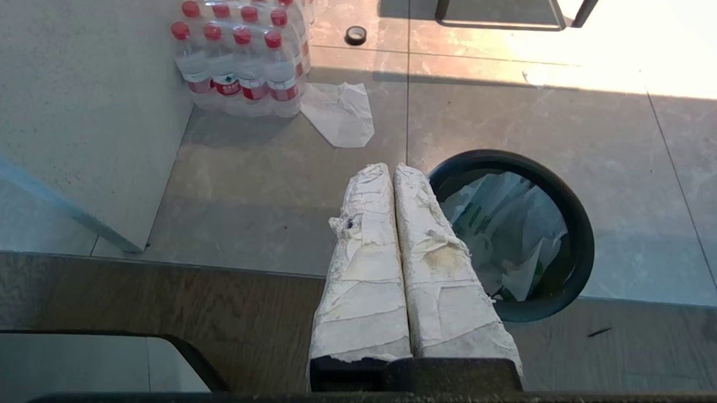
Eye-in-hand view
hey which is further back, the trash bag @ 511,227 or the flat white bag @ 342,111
Farther: the flat white bag
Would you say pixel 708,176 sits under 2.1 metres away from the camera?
Yes
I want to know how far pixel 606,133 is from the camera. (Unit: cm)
Approximately 92.8 centimetres.
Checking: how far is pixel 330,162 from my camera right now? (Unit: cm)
86.8 centimetres, roughly.
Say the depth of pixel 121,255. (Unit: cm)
75.6 centimetres from the camera.
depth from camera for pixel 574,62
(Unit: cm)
103.5 centimetres or so.
